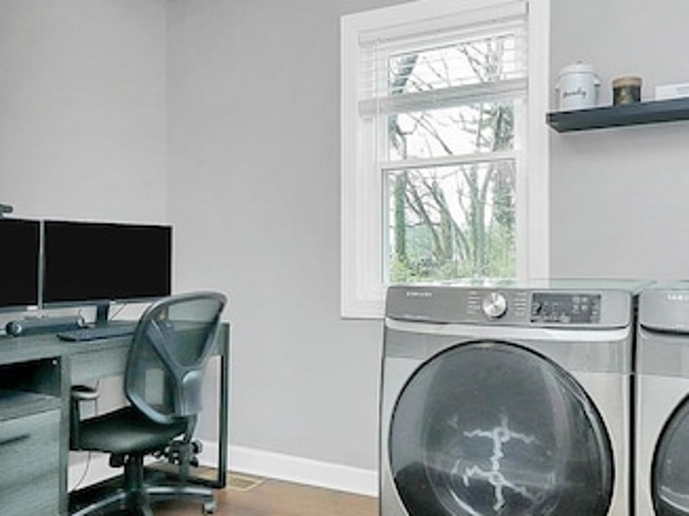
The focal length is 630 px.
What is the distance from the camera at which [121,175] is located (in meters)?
3.41

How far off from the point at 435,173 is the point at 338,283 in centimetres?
70

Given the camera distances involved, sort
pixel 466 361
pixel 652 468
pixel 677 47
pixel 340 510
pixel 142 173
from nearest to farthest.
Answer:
1. pixel 652 468
2. pixel 466 361
3. pixel 677 47
4. pixel 340 510
5. pixel 142 173

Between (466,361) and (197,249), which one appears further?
(197,249)

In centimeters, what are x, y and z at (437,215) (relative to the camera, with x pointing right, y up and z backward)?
(44, 19, -289)

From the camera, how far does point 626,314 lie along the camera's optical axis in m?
1.52

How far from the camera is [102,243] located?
3043 mm

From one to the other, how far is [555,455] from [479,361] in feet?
1.02

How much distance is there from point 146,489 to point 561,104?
2.29m

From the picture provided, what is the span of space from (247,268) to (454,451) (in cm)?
187

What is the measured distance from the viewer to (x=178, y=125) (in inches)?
142

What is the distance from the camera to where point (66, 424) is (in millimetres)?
2442

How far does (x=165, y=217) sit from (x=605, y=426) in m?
2.76

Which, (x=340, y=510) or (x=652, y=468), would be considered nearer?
(x=652, y=468)

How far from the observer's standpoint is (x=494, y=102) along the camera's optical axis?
2.72 meters

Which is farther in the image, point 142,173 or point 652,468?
point 142,173

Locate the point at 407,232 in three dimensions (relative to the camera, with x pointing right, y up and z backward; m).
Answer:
(0.31, 0.12, -2.97)

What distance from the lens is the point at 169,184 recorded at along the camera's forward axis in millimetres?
3630

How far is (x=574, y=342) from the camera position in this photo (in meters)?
1.56

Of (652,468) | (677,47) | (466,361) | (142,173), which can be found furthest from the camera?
(142,173)

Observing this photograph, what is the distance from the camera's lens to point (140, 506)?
2.61 metres

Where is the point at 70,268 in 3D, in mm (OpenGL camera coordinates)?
(-1176, -48, -2885)

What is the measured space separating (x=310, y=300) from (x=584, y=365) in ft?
5.81
